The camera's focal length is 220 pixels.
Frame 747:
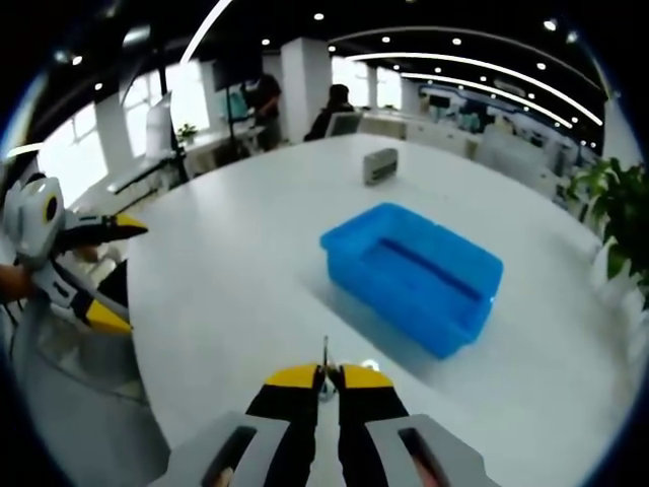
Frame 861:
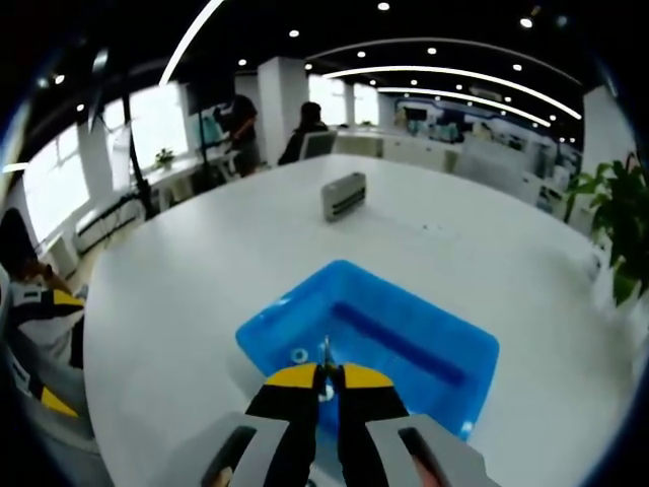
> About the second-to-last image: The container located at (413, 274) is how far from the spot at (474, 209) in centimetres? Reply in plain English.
Around 27.7 cm.
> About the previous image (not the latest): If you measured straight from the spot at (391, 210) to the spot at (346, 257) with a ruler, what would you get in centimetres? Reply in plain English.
Estimated: 11.4 cm.
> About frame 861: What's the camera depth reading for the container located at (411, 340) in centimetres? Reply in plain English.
Maybe 17.6 cm.
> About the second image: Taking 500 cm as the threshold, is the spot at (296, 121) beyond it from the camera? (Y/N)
N
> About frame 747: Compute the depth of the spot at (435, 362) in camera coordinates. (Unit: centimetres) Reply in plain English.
15.9 cm.
